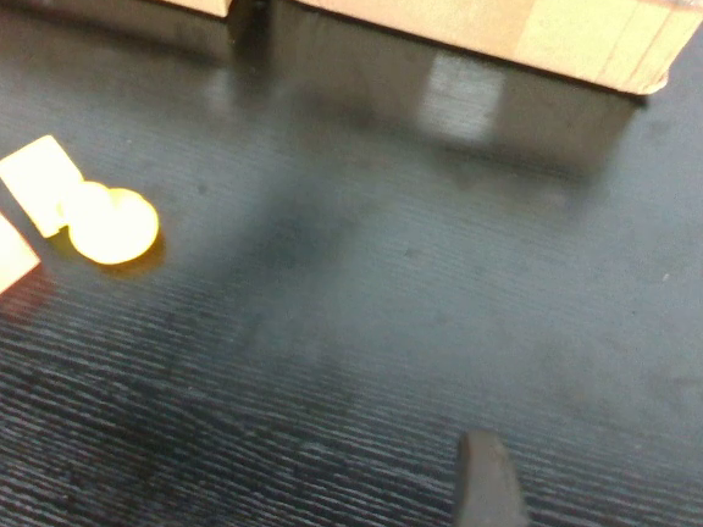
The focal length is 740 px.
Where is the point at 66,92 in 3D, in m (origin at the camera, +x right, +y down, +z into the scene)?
(-0.188, -0.113, 0.494)

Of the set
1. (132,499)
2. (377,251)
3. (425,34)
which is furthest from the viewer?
(425,34)

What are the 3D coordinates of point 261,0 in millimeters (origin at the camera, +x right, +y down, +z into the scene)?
(-65, -190, 544)

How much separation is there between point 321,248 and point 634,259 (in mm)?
200

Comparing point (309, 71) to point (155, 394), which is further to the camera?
point (309, 71)

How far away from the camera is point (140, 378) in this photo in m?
0.416

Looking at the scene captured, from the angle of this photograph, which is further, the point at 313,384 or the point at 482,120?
the point at 482,120

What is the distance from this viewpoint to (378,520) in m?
0.394

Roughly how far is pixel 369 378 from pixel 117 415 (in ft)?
0.465

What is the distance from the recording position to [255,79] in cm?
51.3

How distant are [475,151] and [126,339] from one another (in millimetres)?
257

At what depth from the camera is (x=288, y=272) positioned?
1.486 feet

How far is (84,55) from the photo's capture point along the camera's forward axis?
1.668 feet

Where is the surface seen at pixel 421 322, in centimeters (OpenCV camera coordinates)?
(4.2, 3.6, 44.7)

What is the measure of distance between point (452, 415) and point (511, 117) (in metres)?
0.218

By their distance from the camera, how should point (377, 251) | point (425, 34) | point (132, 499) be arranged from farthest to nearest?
point (425, 34) → point (377, 251) → point (132, 499)

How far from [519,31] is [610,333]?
0.707ft

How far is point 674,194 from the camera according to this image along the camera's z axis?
0.505 m

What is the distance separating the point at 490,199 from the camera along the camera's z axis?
0.490 meters

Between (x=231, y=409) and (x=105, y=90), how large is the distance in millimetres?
235

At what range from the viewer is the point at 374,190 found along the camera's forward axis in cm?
48.4

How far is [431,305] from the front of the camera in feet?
1.484

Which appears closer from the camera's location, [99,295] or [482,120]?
[99,295]
